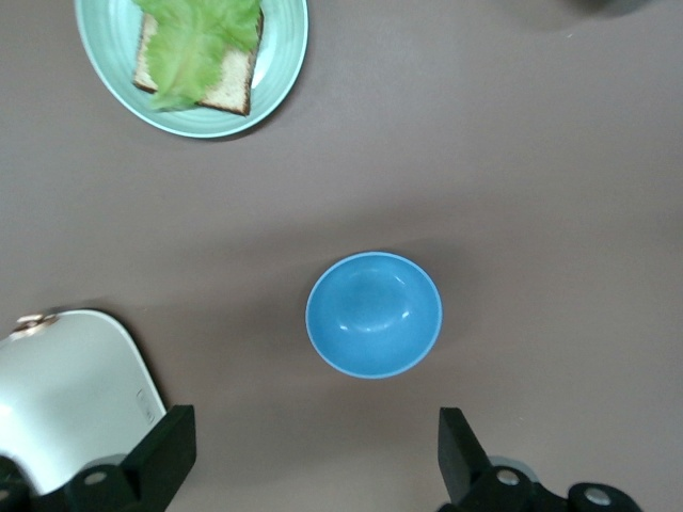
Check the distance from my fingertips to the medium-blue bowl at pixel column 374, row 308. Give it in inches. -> around 11.3 in
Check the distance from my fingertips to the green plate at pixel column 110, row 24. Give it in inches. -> around 15.7 in
